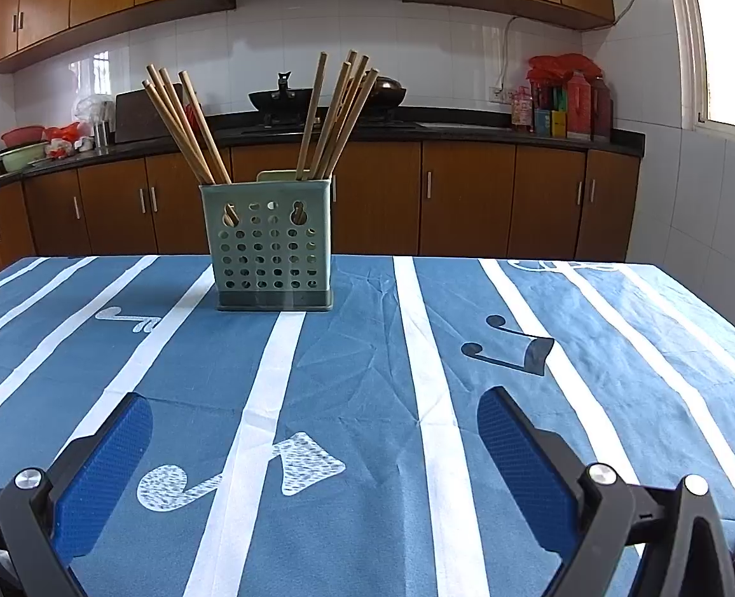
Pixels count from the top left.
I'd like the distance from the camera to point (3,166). Roughly 1.50 m from the viewpoint.
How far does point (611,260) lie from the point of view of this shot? About 1.76 m from the camera.
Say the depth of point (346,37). It's roughly 1.72 m from the lens.
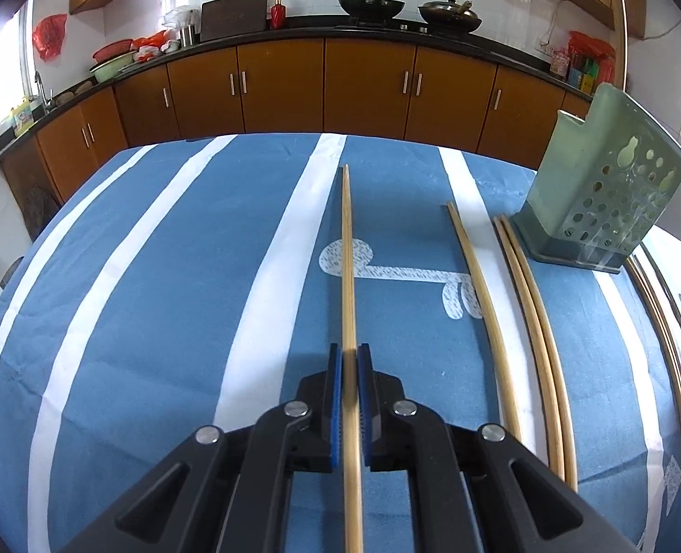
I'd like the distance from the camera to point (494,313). Roughly 0.15 m from the viewpoint.
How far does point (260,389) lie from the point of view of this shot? About 0.12 m from the camera.
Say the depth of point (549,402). It's roughly 0.11 m from the lens.
